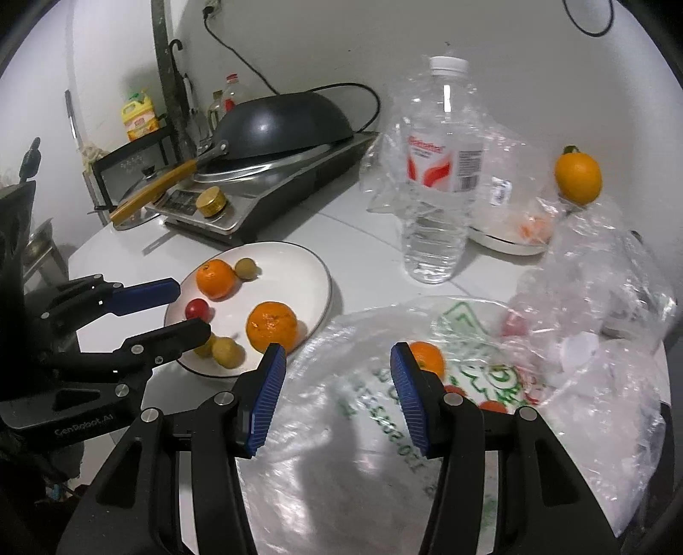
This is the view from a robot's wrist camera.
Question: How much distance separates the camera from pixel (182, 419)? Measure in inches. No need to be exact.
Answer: 3 inches

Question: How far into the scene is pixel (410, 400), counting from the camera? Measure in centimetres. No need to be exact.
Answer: 9 centimetres

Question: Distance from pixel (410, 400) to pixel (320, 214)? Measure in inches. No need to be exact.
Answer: 14 inches

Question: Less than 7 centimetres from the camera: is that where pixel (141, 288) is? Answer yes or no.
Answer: no

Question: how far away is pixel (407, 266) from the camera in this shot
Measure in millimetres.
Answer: 285 millimetres

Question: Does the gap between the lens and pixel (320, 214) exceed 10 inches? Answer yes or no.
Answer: yes

